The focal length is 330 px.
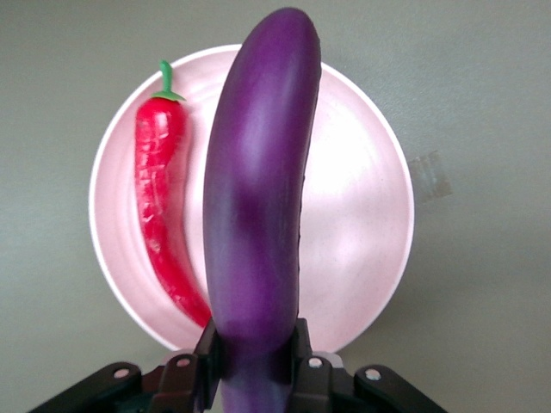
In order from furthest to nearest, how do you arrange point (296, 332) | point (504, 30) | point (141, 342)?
1. point (141, 342)
2. point (504, 30)
3. point (296, 332)

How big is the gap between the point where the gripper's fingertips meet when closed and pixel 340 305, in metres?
0.065

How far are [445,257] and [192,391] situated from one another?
17.6 cm

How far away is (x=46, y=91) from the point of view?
23.0 cm

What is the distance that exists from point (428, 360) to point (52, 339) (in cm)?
27.0

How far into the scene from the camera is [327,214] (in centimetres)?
21.0

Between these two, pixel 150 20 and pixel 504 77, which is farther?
pixel 150 20

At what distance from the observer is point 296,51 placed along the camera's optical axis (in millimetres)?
94

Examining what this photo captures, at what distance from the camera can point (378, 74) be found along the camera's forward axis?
0.203 metres

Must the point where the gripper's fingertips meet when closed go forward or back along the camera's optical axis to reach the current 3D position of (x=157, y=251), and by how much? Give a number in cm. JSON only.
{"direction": "forward", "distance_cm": 3.5}

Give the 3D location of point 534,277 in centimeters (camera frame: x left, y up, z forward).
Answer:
(-15.8, -4.2, 20.4)

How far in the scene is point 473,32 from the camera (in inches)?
7.64

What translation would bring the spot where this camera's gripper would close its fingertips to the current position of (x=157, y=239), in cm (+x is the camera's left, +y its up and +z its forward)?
(6.1, 4.5, 3.3)

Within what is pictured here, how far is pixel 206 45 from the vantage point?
213 mm

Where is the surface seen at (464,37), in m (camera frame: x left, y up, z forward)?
(-0.110, 0.102, 0.195)

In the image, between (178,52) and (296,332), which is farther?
(178,52)

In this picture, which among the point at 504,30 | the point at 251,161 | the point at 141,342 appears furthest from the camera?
the point at 141,342

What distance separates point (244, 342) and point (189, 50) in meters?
0.184

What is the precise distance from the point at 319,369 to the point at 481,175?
16.0 cm

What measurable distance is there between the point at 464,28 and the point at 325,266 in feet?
0.540

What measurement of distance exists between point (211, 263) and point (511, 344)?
206 millimetres

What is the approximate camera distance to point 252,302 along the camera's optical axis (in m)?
0.114

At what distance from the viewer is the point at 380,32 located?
0.201 metres

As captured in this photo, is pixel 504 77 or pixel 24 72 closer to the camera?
pixel 504 77

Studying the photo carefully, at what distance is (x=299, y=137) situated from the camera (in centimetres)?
10.0

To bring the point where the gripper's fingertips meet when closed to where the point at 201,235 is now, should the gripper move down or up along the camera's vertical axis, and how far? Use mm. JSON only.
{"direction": "up", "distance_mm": 46}

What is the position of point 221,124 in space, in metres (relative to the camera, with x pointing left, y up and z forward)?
(0.017, 0.026, 0.102)
